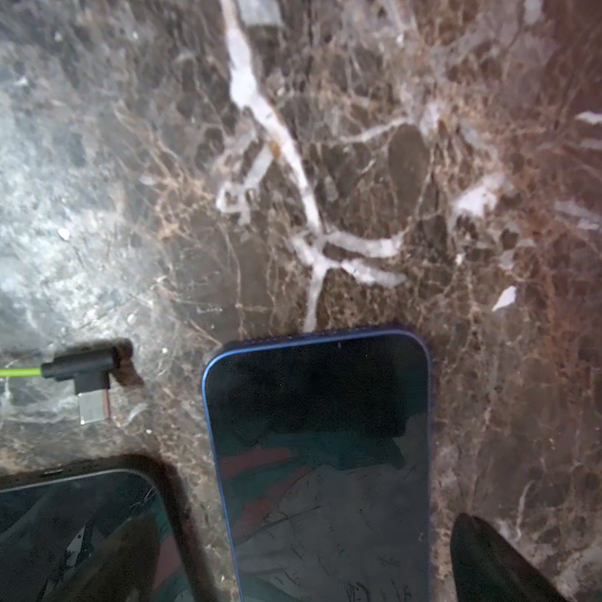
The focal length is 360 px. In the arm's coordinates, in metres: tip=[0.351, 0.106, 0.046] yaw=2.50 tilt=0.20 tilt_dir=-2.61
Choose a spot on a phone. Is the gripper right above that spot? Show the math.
Phone: at (317, 406)
Going straight down, the gripper lands at: (295, 465)
Offset right in the picture ≈ 0.007 m
Offset up in the picture ≈ 0.021 m
Picture right, in the arm's axes = (cos(yaw), sin(yaw)) = (cos(2.50), sin(2.50)) = (-0.801, 0.598)
Picture up, in the arm's axes = (-sin(yaw), cos(yaw)) = (-0.598, -0.801)
Move = offset right × picture right + offset up × picture up = 0.007 × (-0.801, 0.598) + 0.021 × (-0.598, -0.801) = (-0.018, -0.013) m
Target = tip + move = (0.351, 0.106) + (-0.018, -0.013) = (0.333, 0.093) m
Distance to move = √((-0.018)² + (-0.013)²) = 0.022 m
Lined up (within 0.02 m)? 0.022 ≥ 0.02, so no
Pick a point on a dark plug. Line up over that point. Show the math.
Dark plug: at (87, 368)
Going straight down, the gripper lands at: (295, 465)
Offset right in the picture ≈ -0.062 m
Offset up in the picture ≈ 0.036 m
Picture right, in the arm's axes = (cos(yaw), sin(yaw)) = (cos(2.50), sin(2.50)) = (-0.801, 0.598)
Picture up, in the arm's axes = (-sin(yaw), cos(yaw)) = (-0.598, -0.801)
Move = offset right × picture right + offset up × picture up = -0.062 × (-0.801, 0.598) + 0.036 × (-0.598, -0.801) = (0.028, -0.066) m
Target = tip + move = (0.351, 0.106) + (0.028, -0.066) = (0.379, 0.040) m
Distance to move = √(0.028² + (-0.066)²) = 0.072 m
Lined up before moving (within 0.02 m)? 0.072 ≥ 0.02, so no
